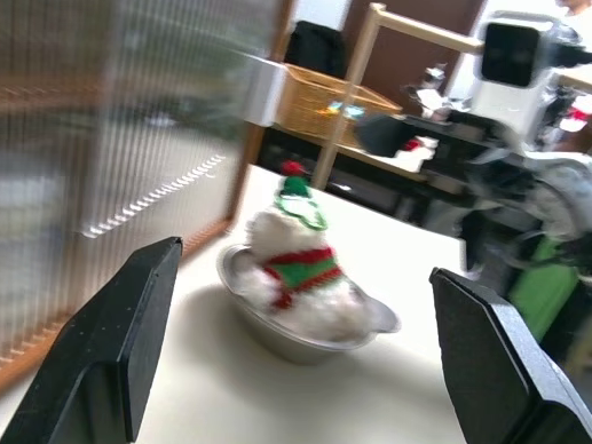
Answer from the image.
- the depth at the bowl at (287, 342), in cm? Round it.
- It's about 32 cm away.
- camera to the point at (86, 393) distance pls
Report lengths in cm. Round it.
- The point at (86, 393) sits about 6 cm away.
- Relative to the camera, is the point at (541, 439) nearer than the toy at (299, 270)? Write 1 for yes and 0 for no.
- 1
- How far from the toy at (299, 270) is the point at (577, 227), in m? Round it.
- Looks like 0.21 m.
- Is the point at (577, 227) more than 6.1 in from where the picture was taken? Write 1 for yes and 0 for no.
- 1
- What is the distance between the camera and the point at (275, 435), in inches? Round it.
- The point at (275, 435) sits about 11 in away.
